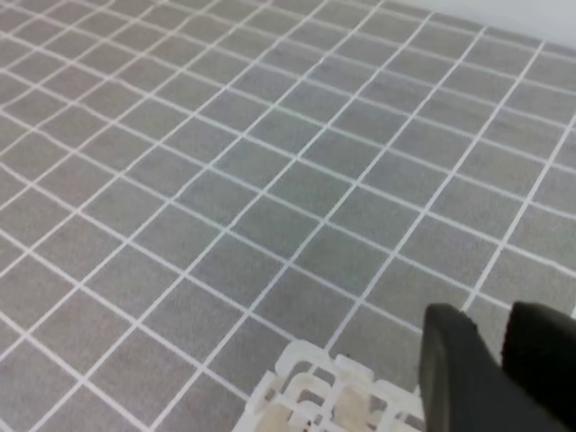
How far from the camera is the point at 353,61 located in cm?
44.0

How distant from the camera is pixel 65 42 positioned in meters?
0.49

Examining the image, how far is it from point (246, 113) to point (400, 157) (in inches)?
4.72

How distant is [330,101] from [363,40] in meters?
0.08

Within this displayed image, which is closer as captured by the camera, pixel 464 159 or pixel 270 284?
pixel 270 284

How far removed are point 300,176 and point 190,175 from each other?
74mm

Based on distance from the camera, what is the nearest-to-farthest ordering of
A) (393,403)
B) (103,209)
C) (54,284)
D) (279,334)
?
(393,403) < (279,334) < (54,284) < (103,209)

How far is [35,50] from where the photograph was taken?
1.598 feet

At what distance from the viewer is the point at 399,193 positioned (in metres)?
0.34

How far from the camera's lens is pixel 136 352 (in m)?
0.29

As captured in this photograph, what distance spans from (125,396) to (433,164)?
0.23 metres

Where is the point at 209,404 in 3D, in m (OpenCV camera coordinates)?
(-0.033, 0.084, 0.265)

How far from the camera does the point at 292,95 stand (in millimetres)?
418

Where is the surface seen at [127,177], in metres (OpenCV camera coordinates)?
(-0.103, -0.036, 0.373)

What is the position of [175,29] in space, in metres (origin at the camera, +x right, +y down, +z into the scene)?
(-0.092, -0.181, 0.493)

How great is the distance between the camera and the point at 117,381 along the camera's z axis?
277 mm

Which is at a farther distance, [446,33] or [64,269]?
[446,33]

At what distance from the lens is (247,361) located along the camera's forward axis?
10.95 inches

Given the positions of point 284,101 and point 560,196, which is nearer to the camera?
point 560,196

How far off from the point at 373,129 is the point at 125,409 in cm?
24.3

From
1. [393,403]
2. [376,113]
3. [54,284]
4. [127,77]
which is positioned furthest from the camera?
[127,77]

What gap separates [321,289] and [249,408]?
7.6cm

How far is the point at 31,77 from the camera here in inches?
18.13
